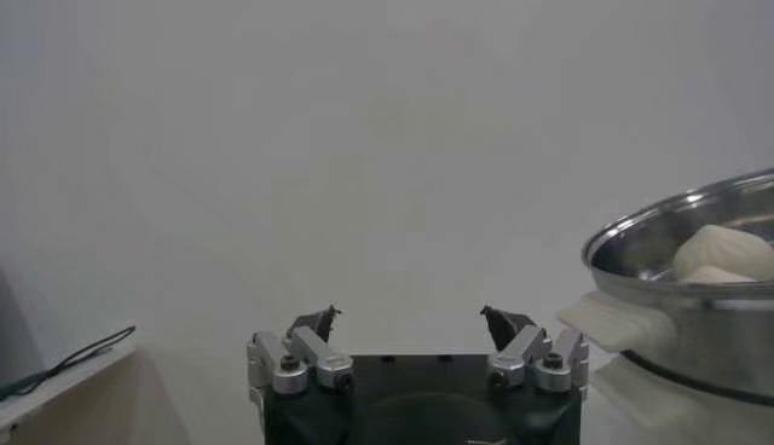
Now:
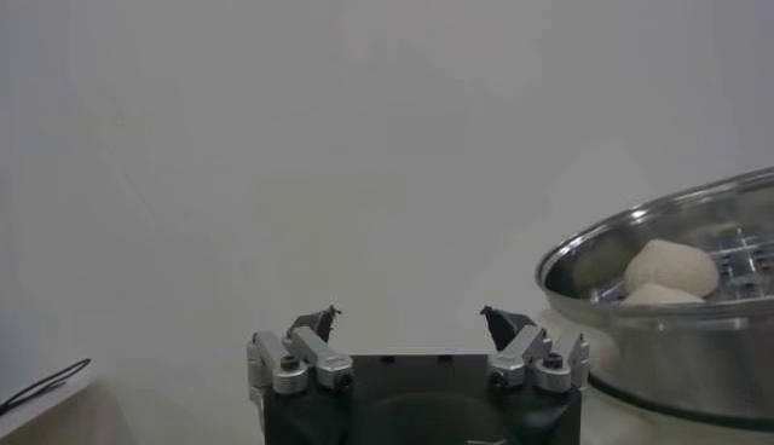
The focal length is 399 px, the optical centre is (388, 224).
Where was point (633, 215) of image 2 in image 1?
[687, 200]
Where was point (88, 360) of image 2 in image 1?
[134, 328]
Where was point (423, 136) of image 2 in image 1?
[463, 117]
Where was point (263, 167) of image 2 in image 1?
[301, 146]
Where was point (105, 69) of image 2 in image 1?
[153, 47]
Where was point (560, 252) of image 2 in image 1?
[607, 234]
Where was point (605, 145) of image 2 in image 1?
[652, 130]
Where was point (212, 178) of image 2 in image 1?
[252, 155]
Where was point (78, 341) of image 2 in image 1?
[123, 309]
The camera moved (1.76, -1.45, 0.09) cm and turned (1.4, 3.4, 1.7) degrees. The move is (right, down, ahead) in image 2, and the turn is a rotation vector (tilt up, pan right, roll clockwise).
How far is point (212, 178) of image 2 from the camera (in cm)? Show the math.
In image 1: (252, 155)
Lens distortion: small
With the camera's turn undone = (252, 155) rotated by (-1.4, -3.4, -1.7) degrees = (224, 168)
Parallax in x = 224 - 212 = 12 px
Pixels from centre = 224 - 388 = -164 px
Depth = (focal length * move right - pixels from centre * move ahead) / parallax = (399 * 1.76 - (-164) * 0.09) / 12 = (702.24 - (-14.76)) / 12 = 717 / 12 = 59.8 cm
